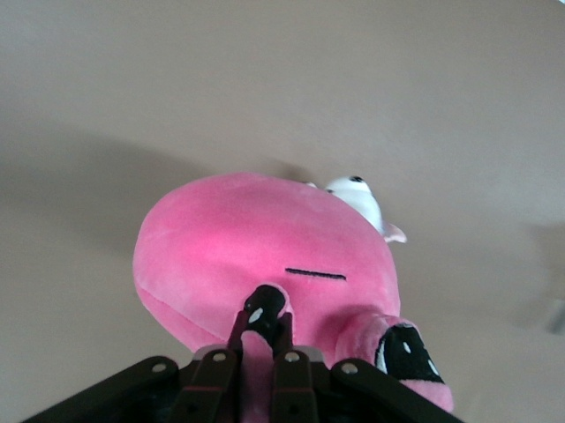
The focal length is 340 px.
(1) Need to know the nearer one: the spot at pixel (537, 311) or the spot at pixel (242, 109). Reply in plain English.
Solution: Closer: the spot at pixel (242, 109)
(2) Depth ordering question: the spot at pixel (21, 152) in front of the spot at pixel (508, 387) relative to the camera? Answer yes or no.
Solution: Yes
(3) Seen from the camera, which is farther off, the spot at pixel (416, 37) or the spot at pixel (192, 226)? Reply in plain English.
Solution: Looks like the spot at pixel (416, 37).
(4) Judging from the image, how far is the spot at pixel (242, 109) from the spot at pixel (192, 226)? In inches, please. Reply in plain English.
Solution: Straight line: 12.8 inches.
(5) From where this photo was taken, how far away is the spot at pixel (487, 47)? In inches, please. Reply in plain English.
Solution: Its depth is about 22.5 inches.
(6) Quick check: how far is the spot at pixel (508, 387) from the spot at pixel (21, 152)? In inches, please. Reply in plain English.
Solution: It's about 43.5 inches.
